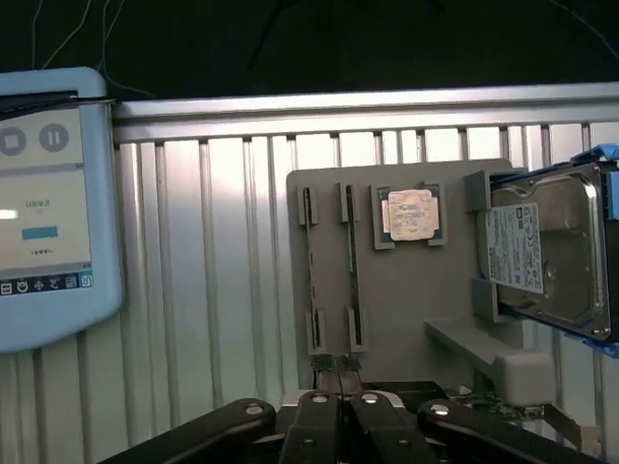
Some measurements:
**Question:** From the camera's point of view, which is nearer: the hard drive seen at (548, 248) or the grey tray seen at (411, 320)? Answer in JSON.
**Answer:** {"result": "hard drive"}

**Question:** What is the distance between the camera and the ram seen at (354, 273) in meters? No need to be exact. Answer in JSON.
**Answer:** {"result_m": 0.34}

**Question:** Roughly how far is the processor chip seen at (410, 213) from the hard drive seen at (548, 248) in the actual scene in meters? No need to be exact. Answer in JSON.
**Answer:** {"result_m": 0.12}

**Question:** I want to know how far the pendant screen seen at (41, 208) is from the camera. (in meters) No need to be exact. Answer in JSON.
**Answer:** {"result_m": 0.33}

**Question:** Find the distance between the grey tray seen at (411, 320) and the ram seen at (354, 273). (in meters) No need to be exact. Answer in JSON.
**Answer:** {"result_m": 0.07}

